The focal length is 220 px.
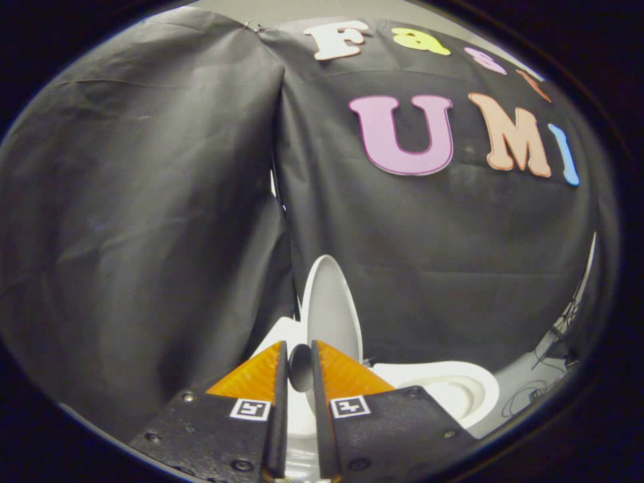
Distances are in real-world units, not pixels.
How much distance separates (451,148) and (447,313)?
0.582 meters

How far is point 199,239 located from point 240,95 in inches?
17.11

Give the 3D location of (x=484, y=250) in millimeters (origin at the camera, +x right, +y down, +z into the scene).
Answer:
(497, 27, 515)

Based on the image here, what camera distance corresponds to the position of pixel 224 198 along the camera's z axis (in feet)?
1.280

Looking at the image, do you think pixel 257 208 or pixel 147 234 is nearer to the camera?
pixel 147 234

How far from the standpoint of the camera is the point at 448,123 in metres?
0.461

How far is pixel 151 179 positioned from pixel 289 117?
0.484 meters

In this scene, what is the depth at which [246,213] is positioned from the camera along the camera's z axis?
47.5 cm

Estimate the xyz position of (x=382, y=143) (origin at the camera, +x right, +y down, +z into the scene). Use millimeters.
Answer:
(177, -319, 543)

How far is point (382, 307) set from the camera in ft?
2.078

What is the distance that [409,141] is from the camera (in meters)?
0.520

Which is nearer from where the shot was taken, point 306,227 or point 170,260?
point 170,260

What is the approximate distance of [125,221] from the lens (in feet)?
0.683

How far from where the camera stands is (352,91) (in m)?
0.519

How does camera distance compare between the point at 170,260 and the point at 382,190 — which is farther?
the point at 382,190

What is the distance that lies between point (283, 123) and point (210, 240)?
470 millimetres

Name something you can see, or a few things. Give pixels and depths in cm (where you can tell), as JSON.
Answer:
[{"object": "toilet bowl", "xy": [459, 389]}, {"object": "black cloth wall", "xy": [137, 201], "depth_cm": 22.3}, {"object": "toilet lid", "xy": [331, 305]}]

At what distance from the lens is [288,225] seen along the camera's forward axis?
0.602m
